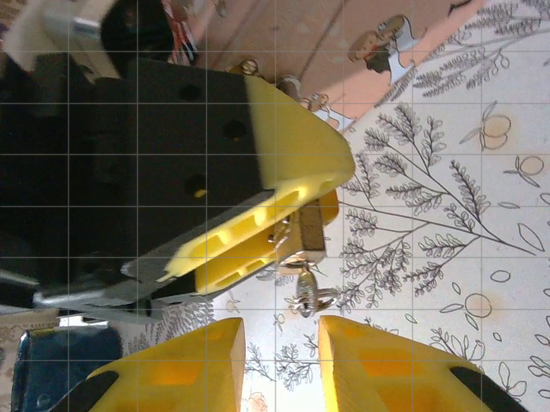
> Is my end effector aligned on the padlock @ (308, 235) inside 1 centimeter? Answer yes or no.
No.
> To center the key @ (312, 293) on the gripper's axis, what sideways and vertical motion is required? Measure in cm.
Right 1.0 centimeters / up 0.2 centimeters.
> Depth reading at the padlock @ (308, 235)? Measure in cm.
About 9.9 centimeters.
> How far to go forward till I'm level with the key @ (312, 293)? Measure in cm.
About 1.5 centimeters.
